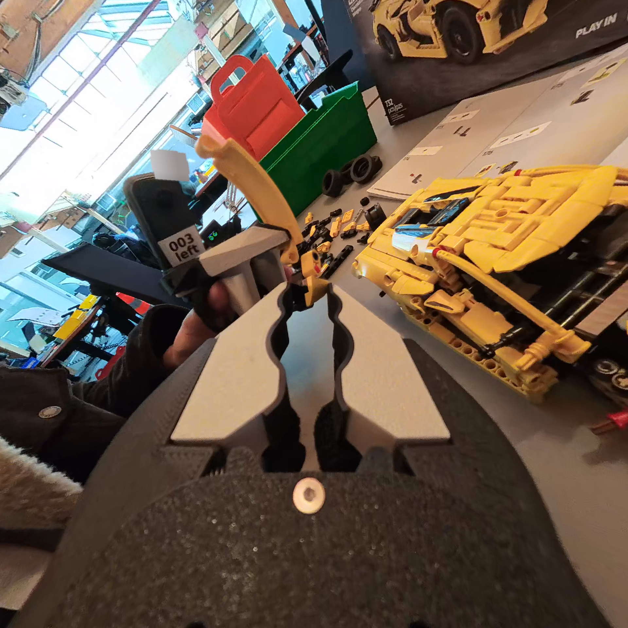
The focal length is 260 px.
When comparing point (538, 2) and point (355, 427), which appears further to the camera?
point (538, 2)

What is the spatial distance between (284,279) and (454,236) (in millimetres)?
113

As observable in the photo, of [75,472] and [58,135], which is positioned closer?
[75,472]

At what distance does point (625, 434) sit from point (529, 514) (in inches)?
4.59

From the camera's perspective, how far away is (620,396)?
0.359 feet

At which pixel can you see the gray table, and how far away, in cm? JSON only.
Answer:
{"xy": [556, 472], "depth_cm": 12.2}

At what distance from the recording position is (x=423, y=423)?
67 millimetres

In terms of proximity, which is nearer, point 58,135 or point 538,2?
point 538,2

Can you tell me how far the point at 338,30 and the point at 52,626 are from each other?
1.661m

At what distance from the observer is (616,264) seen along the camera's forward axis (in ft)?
0.385

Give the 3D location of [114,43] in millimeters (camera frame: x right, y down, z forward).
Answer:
(-3293, -4472, 4359)

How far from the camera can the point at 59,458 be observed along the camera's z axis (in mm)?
221

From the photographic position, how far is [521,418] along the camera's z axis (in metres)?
0.140

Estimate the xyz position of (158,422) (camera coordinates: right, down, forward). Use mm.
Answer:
(-40, 28, 67)

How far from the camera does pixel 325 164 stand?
515 mm

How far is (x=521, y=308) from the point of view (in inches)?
4.68

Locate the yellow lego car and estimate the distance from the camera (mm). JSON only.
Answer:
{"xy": [493, 265], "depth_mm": 127}

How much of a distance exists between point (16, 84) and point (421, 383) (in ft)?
17.249

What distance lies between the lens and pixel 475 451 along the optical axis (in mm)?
60

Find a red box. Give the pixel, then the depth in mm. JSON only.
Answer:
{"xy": [251, 105], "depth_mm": 886}

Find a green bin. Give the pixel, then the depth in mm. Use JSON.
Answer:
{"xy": [322, 149], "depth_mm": 498}
